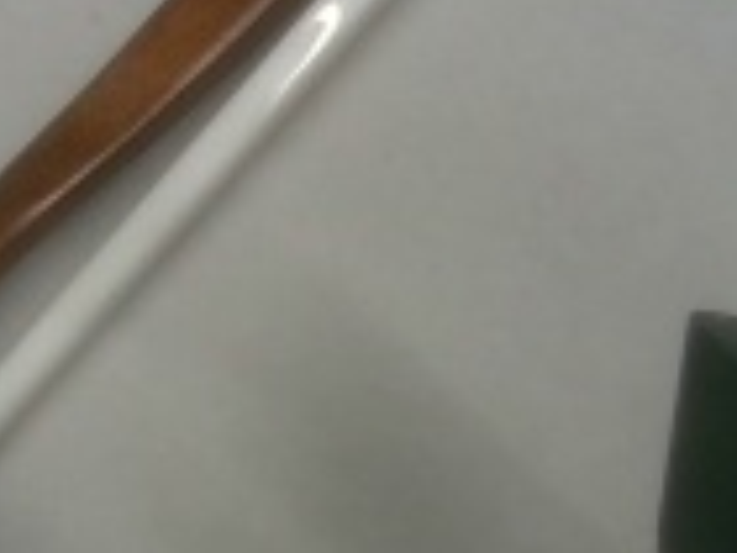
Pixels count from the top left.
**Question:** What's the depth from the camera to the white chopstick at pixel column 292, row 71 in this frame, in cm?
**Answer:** 15.4 centimeters

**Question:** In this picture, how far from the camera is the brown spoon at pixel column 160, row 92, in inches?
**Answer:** 5.8 inches

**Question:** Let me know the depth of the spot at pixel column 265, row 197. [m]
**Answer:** 0.151 meters

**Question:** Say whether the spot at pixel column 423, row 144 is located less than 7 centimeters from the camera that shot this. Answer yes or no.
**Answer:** no

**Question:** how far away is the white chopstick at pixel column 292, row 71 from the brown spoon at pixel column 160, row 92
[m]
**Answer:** 0.018 meters

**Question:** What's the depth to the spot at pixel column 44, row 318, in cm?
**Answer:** 14.6 centimeters

